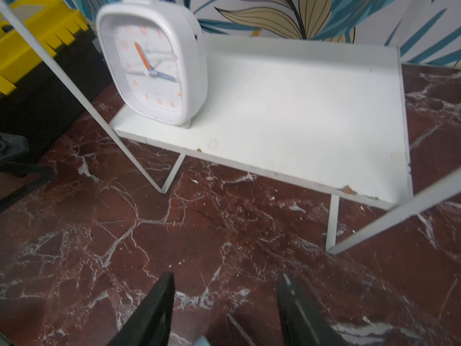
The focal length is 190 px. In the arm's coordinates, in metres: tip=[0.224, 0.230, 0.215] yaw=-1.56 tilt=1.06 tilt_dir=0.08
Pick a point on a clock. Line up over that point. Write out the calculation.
Clock: at (151, 37)
Spot straight below the gripper: (243, 301)
Error right in the picture ≈ -0.057 m
Error up in the picture ≈ 0.162 m
Picture right, in the arm's axes = (cos(yaw), sin(yaw)) = (cos(-1.56), sin(-1.56)) = (0.011, -1.000)
Picture up, in the arm's axes = (-sin(yaw), cos(yaw)) = (1.000, 0.011)
Move = error right * picture right + error up * picture up = -0.057 * (0.011, -1.000) + 0.162 * (1.000, 0.011) = (0.161, 0.059) m
Target = tip + move = (0.224, 0.230) + (0.161, 0.059) = (0.385, 0.289) m
Length of the move = sqrt(0.161^2 + 0.059^2) = 0.171 m
Already lined up (within 0.02 m)? 0.171 >= 0.02, so no
